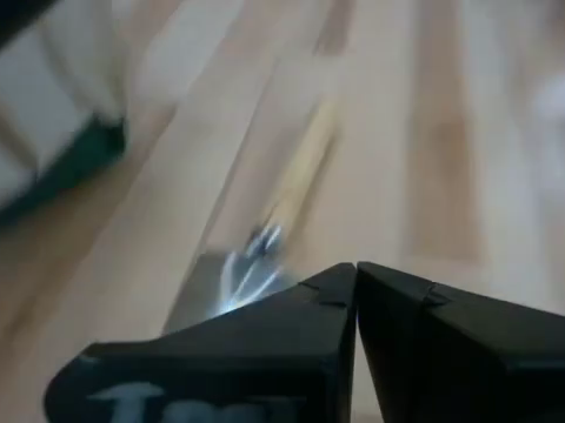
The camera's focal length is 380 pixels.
camera depth of pixel <46, 186>: 0.171 m
distance between pixel <46, 186> and pixel <414, 232>: 0.167 m
pixel <154, 72> vs pixel <22, 73> depth delta: 0.114 m
farther target (pixel <414, 232>, pixel <159, 331>): pixel <414, 232>
3D distance between pixel <159, 331> and pixel <243, 187>: 0.080 m
real distance pixel <22, 73> to pixel <386, 210>: 0.159 m
pixel <243, 187> distance from viewpoint: 0.199 m
pixel <386, 210> distance to camera: 0.192 m
